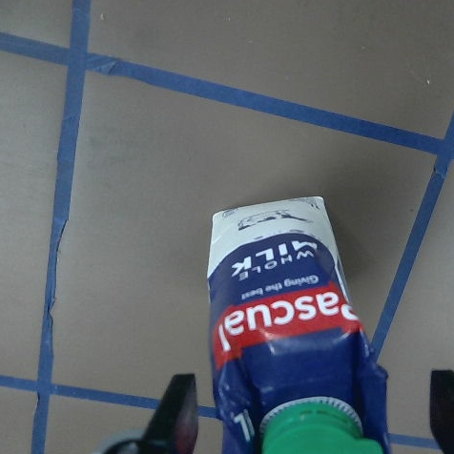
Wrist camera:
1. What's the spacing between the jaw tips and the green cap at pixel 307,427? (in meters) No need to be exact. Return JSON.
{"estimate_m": 0.04}
